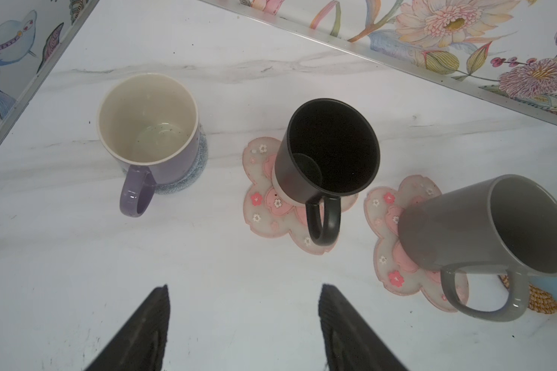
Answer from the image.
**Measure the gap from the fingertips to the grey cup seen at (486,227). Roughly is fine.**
232 mm.

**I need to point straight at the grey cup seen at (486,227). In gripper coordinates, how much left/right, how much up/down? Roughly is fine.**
Right 201 mm and down 56 mm.

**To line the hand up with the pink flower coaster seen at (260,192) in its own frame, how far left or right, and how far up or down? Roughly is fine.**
Right 17 mm and down 86 mm.

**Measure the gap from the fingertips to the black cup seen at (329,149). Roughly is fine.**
221 mm.

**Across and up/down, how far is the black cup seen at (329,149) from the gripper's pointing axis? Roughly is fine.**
Right 94 mm and down 33 mm.

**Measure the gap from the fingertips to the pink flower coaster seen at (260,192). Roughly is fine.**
214 mm.

